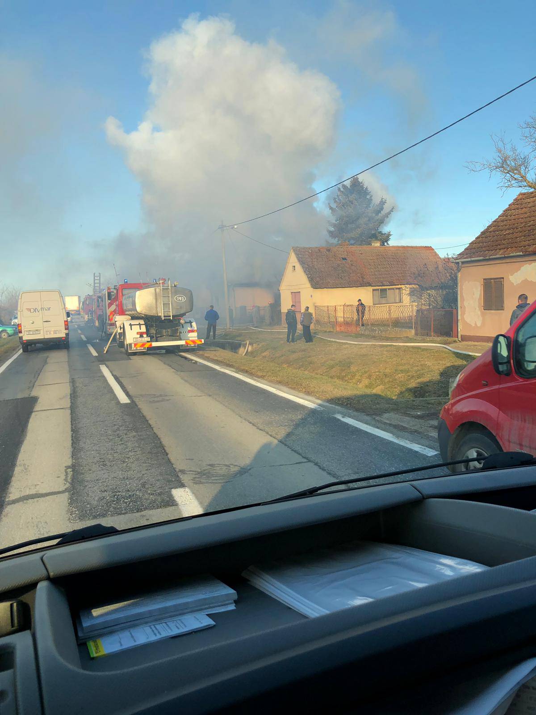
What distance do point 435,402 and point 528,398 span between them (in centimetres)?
594

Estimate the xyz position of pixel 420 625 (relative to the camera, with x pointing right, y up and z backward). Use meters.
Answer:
(0.32, -0.57, -1.22)

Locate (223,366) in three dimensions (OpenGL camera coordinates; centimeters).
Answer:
(-126, -26, -1650)

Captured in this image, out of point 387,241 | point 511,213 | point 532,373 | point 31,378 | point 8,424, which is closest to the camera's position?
point 532,373

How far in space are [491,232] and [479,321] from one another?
3.42m

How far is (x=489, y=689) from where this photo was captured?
48.6 inches

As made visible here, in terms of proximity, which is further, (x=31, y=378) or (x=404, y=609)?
(x=31, y=378)

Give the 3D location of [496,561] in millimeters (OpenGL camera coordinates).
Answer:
(721, -640, -1826)

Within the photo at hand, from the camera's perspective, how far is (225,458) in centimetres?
675

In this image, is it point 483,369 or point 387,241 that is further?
point 387,241

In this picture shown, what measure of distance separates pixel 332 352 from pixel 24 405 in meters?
9.85

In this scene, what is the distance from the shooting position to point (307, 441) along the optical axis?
24.4 ft

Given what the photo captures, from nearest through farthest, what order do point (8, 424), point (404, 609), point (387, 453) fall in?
point (404, 609)
point (387, 453)
point (8, 424)

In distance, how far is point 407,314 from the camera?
30.3 metres

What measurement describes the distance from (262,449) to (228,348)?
18.2 m

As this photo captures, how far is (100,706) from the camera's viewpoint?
3.45ft

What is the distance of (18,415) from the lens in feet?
32.4

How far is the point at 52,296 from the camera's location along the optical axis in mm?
25859

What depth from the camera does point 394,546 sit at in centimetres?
215

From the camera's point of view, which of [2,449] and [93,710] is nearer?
[93,710]

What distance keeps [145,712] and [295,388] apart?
36.8 ft

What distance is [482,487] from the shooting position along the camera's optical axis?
7.51 feet

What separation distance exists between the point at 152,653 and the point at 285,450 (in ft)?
18.5
